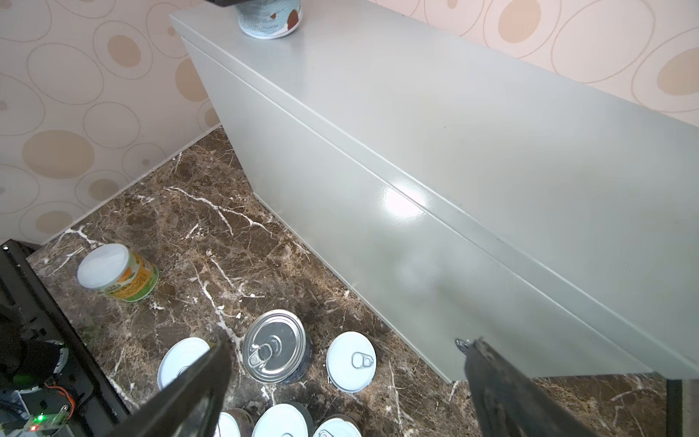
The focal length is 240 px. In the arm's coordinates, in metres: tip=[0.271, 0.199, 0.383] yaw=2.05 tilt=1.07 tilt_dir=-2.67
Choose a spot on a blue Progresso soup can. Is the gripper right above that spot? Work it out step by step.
Blue Progresso soup can: at (268, 19)
Spot straight below the gripper: (344, 384)
Gap right in the image ≈ -0.083 m
Gap up in the image ≈ 0.298 m
Image right, in the arm's axes = (cos(yaw), sin(yaw)) = (cos(2.05), sin(2.05)) = (-0.461, 0.887)
Image up, in the arm's axes = (-sin(yaw), cos(yaw)) = (-0.887, -0.461)
Move = gap right * image right + gap up * image up = -0.083 * (-0.461, 0.887) + 0.298 * (-0.887, -0.461) = (-0.226, -0.211) m
New position = tip + move = (0.271, 0.199) + (-0.226, -0.211) = (0.045, -0.012) m
Length of the move = sqrt((-0.226)^2 + (-0.211)^2) = 0.309 m
Lined up (within 0.02 m)? 0.309 >= 0.02, so no
